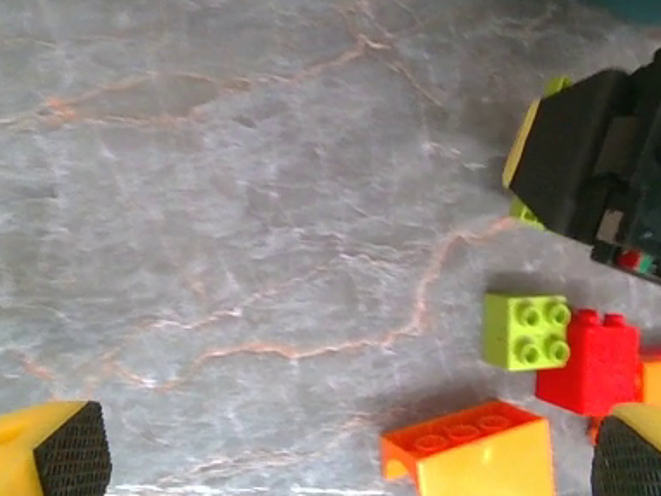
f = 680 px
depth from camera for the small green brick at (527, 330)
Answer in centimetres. The small green brick at (527, 330) sits about 29.5 cm away.
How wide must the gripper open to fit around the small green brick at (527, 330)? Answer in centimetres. 3.8 cm, roughly.
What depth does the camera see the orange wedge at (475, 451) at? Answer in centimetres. It's about 26.7 cm away.
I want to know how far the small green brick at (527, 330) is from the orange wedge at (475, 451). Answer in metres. I'd say 0.057 m.
